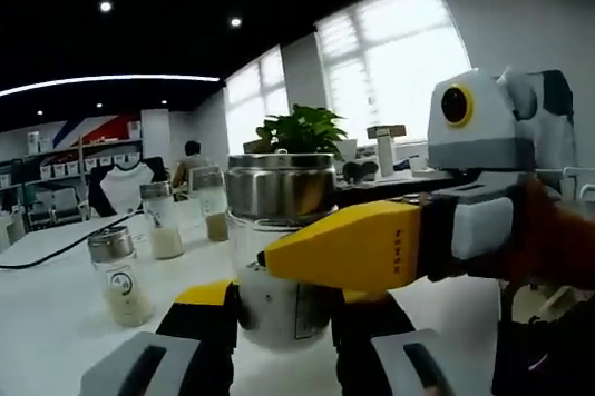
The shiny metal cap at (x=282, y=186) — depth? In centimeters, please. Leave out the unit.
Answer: 7.5
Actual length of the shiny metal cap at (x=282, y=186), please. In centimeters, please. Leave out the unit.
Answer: 3.9
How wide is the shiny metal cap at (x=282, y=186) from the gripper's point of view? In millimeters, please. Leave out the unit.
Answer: 21
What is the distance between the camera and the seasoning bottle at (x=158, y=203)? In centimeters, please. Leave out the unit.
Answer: 31.0
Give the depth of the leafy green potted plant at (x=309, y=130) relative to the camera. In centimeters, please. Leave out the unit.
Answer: 90.7
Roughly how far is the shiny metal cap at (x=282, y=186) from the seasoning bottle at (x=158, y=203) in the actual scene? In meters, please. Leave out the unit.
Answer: 0.302
